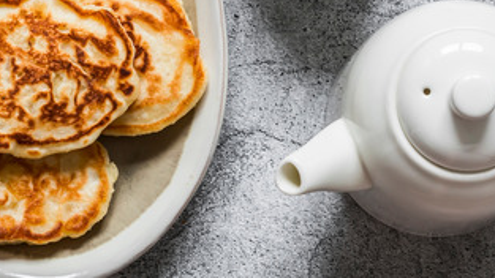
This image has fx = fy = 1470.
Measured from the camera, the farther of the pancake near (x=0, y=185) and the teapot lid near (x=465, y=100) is the pancake.
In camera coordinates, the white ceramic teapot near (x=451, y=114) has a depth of 623 millimeters.
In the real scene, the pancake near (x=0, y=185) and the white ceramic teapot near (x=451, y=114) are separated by 219 millimeters, point to point.
